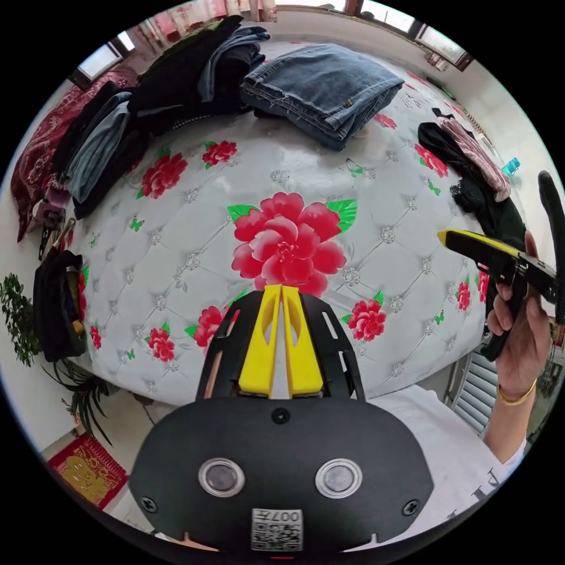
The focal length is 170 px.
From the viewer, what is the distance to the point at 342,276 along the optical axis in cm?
26.7

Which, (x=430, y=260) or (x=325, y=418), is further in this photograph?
(x=430, y=260)

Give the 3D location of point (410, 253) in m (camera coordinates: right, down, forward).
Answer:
(0.245, -0.065, 0.266)

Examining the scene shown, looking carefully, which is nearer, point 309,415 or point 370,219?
point 309,415

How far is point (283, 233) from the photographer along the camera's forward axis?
0.268 metres

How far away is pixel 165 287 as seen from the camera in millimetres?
275

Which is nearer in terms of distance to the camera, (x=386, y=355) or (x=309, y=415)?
(x=309, y=415)

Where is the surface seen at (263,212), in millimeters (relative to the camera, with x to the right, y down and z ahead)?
(-38, -128, 269)

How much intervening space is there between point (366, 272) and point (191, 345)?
34.8 centimetres

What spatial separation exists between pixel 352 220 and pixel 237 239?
20.4 centimetres

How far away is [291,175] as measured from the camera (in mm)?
268

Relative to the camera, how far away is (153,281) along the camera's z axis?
275 mm

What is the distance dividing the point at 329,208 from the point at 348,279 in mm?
128

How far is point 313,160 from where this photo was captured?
0.877 feet

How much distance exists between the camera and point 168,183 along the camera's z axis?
27.2 centimetres

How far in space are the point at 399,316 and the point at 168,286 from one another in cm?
44.7

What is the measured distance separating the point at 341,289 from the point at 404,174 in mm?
316

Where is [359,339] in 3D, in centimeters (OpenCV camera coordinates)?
(13.2, 9.4, 26.8)

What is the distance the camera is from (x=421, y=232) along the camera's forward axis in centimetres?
26.6

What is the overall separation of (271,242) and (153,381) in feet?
1.338

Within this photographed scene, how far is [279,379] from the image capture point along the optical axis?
10.65 inches
